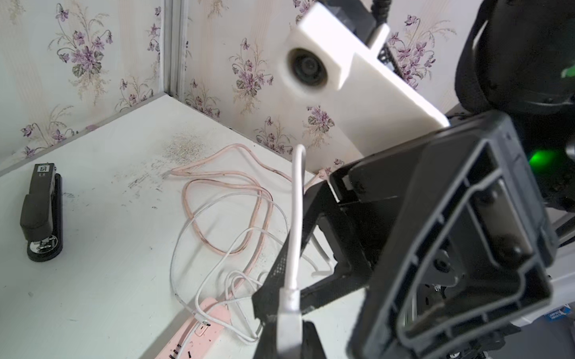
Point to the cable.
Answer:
(296, 204)

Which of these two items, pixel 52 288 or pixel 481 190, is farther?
pixel 52 288

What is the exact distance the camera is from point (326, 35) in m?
0.111

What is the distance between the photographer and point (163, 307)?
37.4 centimetres

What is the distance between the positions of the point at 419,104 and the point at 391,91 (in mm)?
15

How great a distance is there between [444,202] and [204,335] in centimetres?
35.1

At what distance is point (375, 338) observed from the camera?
0.236ft

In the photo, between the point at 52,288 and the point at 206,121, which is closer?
the point at 52,288

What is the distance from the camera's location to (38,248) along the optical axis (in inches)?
14.40

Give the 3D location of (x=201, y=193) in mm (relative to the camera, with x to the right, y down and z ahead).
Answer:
(-170, 26, 531)

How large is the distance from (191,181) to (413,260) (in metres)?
0.509

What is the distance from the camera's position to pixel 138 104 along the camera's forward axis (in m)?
0.695

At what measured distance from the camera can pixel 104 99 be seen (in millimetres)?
602

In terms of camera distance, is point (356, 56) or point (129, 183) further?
point (129, 183)

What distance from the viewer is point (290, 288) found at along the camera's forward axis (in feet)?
0.310

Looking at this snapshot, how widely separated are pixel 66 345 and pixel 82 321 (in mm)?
27

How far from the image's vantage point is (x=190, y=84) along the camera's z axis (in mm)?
769

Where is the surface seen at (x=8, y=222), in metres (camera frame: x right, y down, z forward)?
(-0.401, 0.058, 0.387)
